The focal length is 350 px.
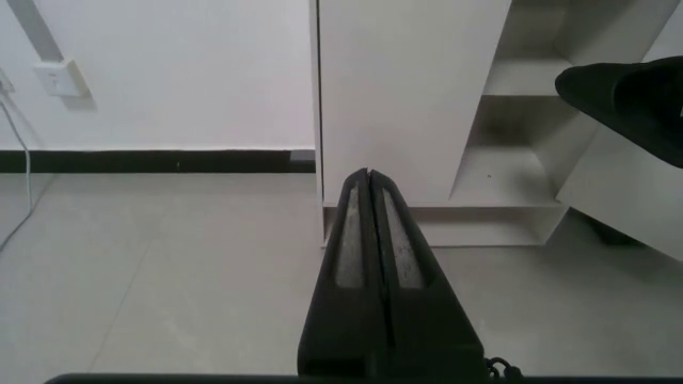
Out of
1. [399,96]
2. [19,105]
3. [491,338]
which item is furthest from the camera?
[19,105]

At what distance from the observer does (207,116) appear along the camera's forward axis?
0.773 metres

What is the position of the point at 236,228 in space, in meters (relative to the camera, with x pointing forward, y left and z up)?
(0.745, 0.215, -0.070)

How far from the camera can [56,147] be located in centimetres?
81.4

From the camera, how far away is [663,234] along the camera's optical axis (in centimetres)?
54.7

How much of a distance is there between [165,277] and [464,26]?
0.647 metres

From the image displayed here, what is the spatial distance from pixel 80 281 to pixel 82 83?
398 mm

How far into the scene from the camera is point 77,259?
0.685 meters

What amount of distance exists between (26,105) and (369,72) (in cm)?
76.8

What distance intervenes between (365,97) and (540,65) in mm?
358

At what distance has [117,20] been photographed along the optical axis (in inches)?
25.40

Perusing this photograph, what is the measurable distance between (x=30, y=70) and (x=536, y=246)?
43.18 inches

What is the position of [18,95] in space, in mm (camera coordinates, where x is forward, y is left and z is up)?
(733, 670, 211)

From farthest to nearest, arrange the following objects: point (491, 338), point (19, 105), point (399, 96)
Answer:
point (19, 105)
point (491, 338)
point (399, 96)

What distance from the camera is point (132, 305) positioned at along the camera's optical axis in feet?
2.029

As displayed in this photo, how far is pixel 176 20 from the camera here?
0.647 metres

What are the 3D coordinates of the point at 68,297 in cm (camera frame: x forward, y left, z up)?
(63.0, 48.7, -18.5)

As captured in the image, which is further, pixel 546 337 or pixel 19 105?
pixel 19 105

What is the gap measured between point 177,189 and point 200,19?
1.239 ft

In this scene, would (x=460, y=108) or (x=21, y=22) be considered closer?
(x=460, y=108)

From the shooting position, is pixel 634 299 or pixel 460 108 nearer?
pixel 460 108

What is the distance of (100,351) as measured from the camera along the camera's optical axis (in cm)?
56.2

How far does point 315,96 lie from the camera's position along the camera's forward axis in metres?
0.476
